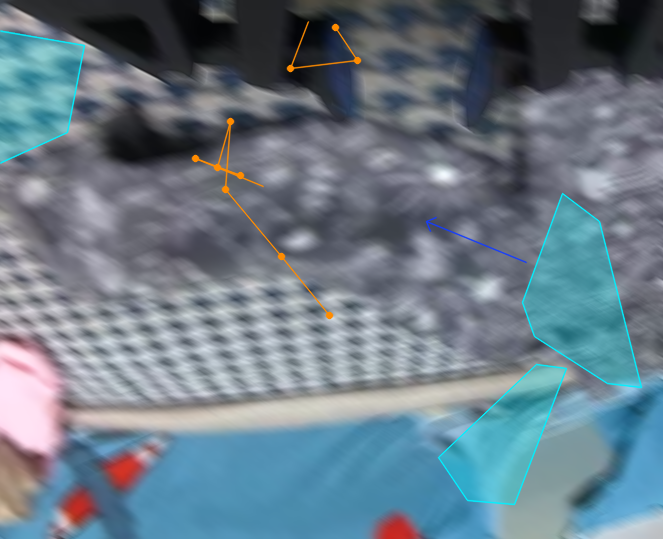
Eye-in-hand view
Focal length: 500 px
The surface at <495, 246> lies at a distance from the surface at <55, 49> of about 253 millimeters.
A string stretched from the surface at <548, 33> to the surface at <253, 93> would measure 177 millimeters.
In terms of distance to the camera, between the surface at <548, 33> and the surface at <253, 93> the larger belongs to the surface at <253, 93>.
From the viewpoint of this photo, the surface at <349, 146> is 239 millimeters away.
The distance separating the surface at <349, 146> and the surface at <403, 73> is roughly 44 millimeters.
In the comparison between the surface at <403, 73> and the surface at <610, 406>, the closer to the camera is the surface at <403, 73>.
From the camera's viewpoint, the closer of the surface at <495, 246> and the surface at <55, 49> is the surface at <55, 49>.
